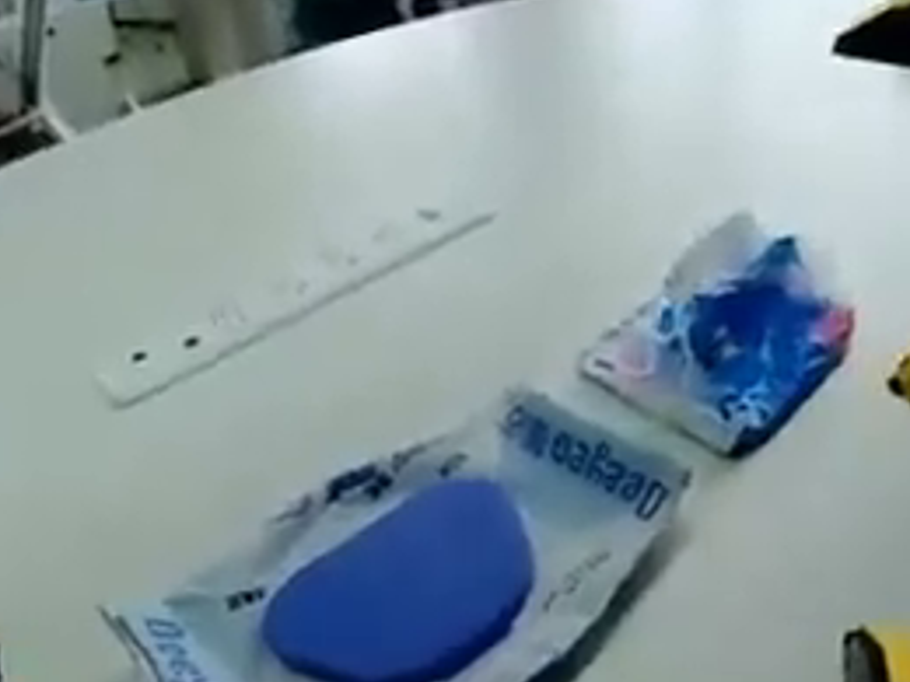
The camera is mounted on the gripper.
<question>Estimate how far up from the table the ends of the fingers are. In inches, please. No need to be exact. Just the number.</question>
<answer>5</answer>
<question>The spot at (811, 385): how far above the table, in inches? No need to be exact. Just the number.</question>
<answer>0</answer>
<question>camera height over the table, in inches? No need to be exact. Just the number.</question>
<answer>10</answer>
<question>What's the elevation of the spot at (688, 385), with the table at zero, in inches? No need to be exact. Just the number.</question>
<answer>1</answer>
